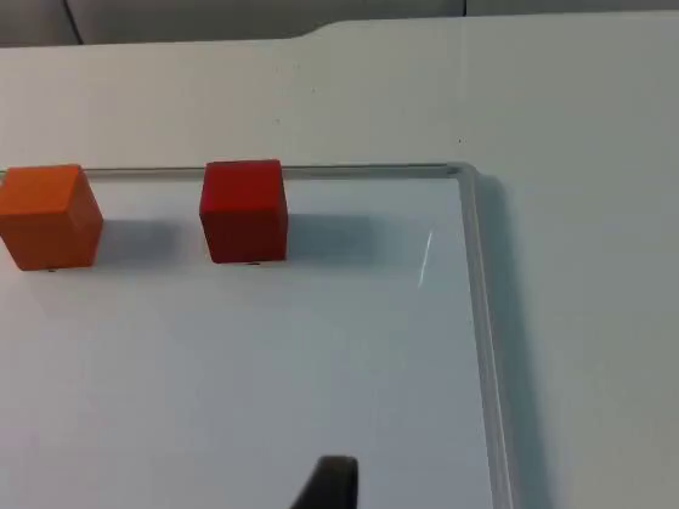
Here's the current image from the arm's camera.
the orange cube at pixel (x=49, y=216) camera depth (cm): 47
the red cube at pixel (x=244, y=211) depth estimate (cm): 48
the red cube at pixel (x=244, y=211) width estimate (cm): 6
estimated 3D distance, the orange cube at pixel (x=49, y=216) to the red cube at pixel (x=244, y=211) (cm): 12
